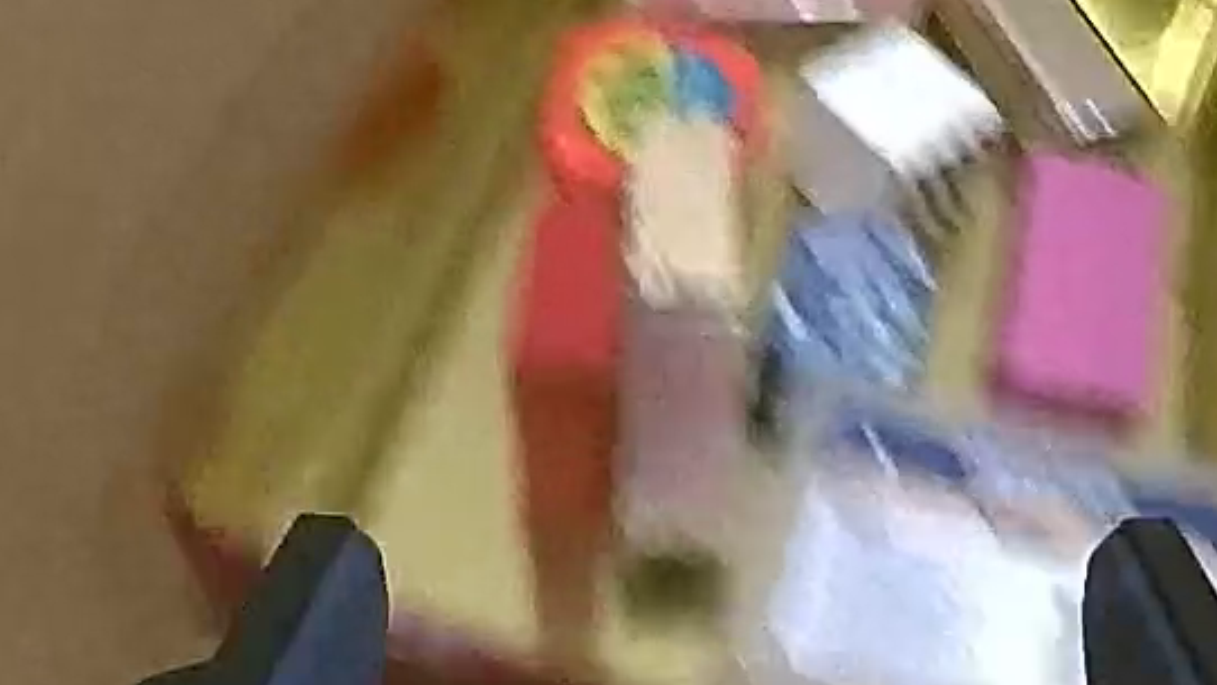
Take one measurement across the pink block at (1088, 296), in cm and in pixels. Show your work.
Actual size ≈ 3.4 cm
Edge pixels: (1001, 283), (1165, 309)
Size in pixels = √((1165 − 1001)² + (309 − 283)²) = 166 px
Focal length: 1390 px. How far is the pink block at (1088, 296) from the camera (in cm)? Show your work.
Distance from the camera = focal length × actual size ÷ size in pixels = 1390 × 3.4 ÷ 166 = 28.5 cm
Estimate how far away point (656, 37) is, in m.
0.299
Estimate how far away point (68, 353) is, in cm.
27.0
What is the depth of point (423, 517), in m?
0.250
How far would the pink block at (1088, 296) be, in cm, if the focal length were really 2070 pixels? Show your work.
Distance from the camera = focal length × actual size ÷ size in pixels = 2070 × 3.4 ÷ 166 = 42.4 cm
